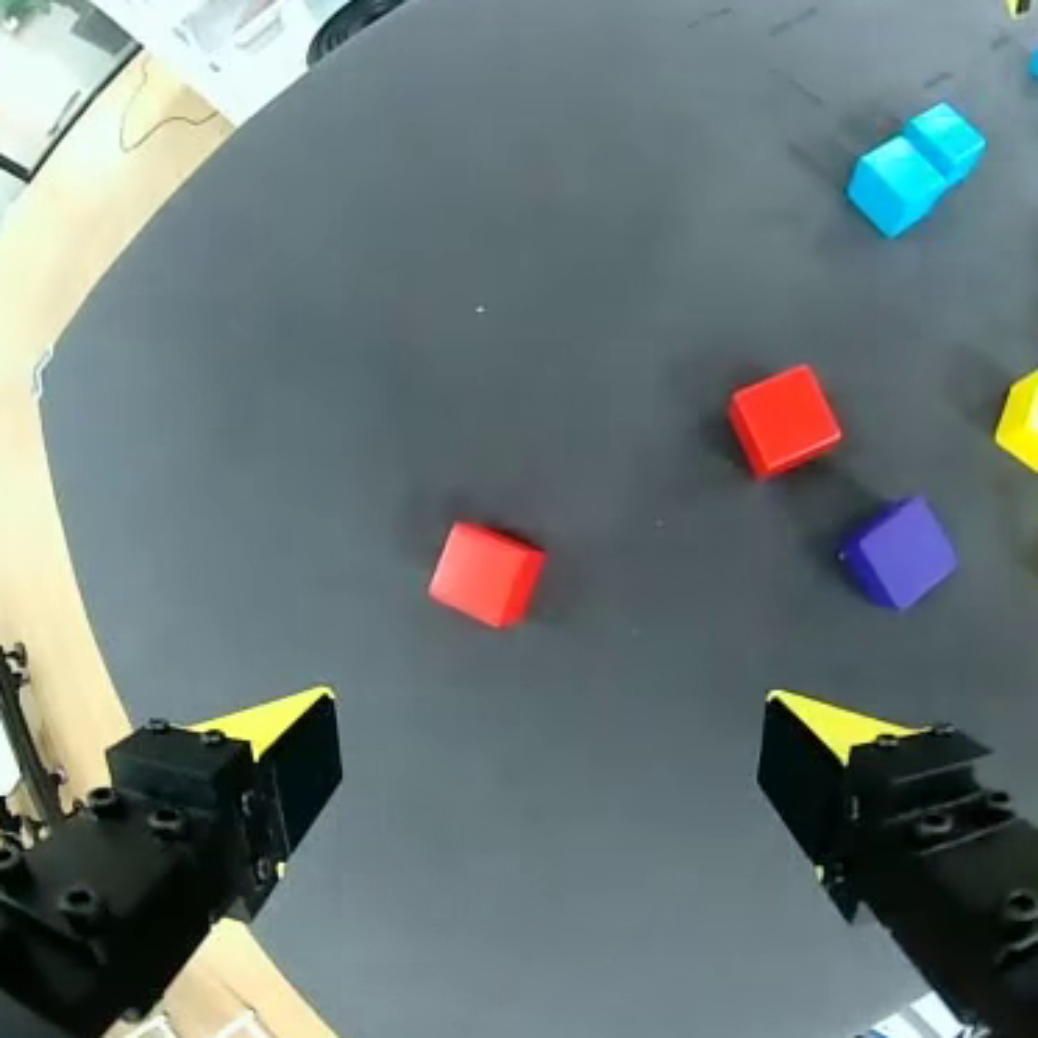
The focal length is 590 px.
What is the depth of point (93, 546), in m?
0.305
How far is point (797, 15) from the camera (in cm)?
24.0
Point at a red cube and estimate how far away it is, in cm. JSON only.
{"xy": [482, 571], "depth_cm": 20.9}
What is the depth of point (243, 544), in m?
0.271
